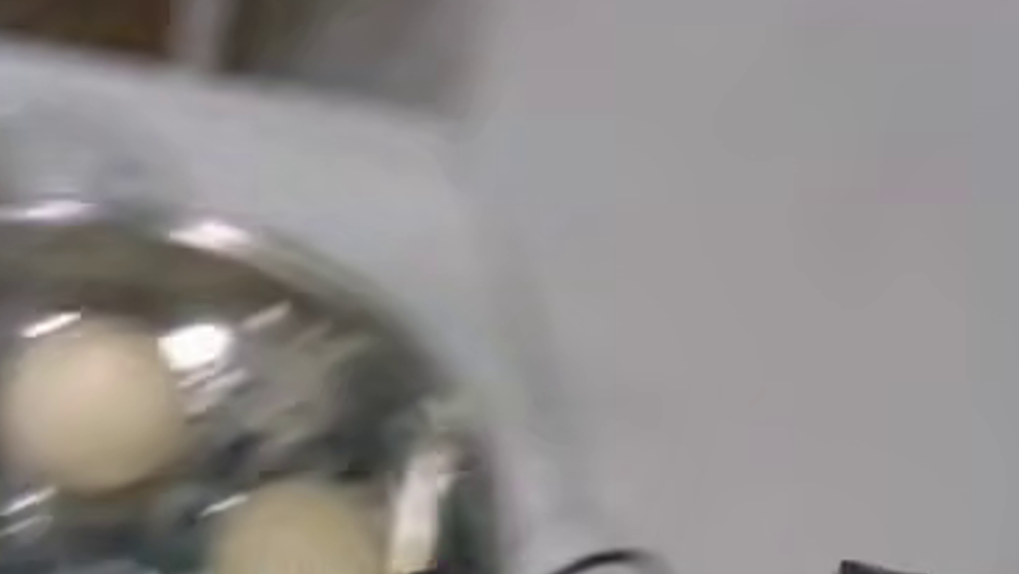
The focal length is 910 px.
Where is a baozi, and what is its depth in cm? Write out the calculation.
Pixel: (87, 408)
Edges: (86, 319), (86, 494)
Span in the image = 494 − 319 = 175 px
Real span ≈ 7.2 cm
Depth = focal length × real span / span in the image = 910 × 7.2 / 175 = 37.4 cm
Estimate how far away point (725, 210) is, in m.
0.555
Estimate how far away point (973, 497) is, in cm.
38.2
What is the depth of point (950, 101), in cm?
40.2
